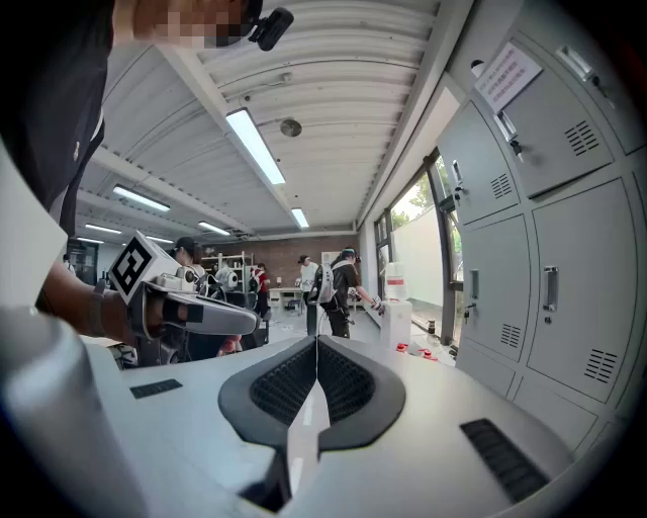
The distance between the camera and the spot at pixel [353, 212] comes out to 13 ft.
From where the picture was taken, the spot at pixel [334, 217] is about 14 ft away.
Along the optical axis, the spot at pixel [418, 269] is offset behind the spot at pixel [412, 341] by 2 ft.
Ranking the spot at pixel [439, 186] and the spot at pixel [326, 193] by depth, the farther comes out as the spot at pixel [326, 193].
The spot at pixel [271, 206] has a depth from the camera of 11 ft.
